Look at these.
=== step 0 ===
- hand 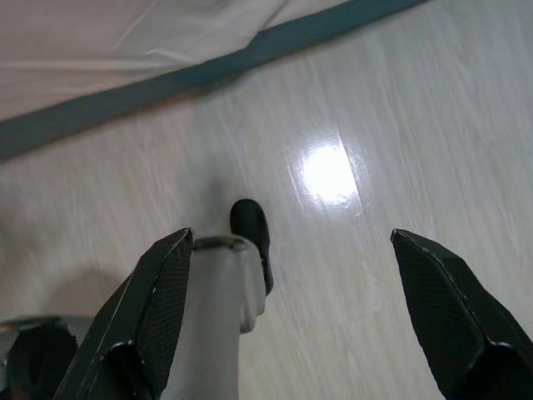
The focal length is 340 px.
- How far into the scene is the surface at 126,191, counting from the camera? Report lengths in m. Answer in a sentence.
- The surface at 126,191 sits 0.666m from the camera.
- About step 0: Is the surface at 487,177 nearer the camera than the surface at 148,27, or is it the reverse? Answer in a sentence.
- Of the surface at 487,177 and the surface at 148,27, nearest the camera position is the surface at 148,27.
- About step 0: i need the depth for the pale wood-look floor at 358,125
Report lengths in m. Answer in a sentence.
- Measured from the camera, the pale wood-look floor at 358,125 is 0.640m away.
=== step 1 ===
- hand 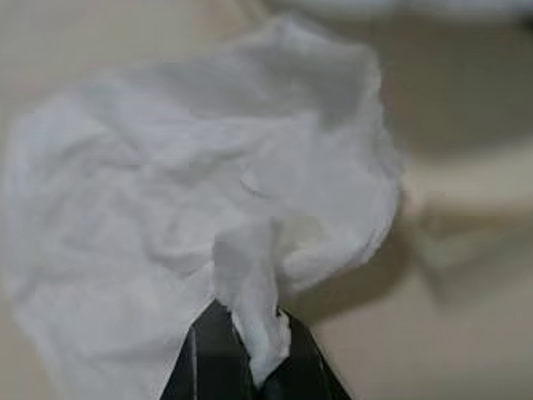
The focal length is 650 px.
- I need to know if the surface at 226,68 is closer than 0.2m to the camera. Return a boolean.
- true
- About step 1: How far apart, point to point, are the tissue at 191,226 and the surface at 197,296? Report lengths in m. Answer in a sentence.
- The tissue at 191,226 and the surface at 197,296 are 0.015m apart.
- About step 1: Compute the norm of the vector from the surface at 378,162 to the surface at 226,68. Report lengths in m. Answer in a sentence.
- The distance from the surface at 378,162 to the surface at 226,68 is 0.035m.
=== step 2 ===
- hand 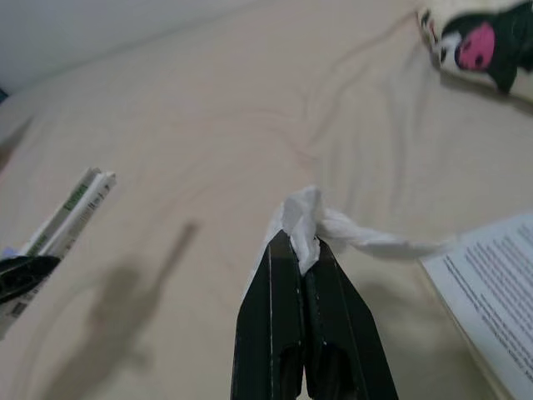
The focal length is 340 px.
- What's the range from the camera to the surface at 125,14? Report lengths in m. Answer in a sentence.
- Relative to the camera, the surface at 125,14 sits at a depth of 0.872m.
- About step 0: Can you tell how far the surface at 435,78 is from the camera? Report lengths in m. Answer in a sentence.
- The surface at 435,78 has a depth from the camera of 0.631m.
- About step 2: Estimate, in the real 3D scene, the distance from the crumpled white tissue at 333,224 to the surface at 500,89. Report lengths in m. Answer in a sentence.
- The estimated distance from the surface at 500,89 to the crumpled white tissue at 333,224 is 0.310m.
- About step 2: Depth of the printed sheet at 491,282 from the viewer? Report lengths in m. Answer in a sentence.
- The z-distance from the camera to the printed sheet at 491,282 is 0.233m.
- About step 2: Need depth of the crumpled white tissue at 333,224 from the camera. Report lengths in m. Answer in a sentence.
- The crumpled white tissue at 333,224 has a depth from the camera of 0.115m.
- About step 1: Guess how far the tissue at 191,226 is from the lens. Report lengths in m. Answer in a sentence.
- From where the picture was taken, the tissue at 191,226 is about 0.116m away.
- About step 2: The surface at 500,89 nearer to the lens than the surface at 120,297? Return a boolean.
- true
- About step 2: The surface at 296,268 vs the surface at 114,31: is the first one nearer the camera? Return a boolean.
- true
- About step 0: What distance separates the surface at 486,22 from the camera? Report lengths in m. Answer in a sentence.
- From where the picture was taken, the surface at 486,22 is about 0.621m away.
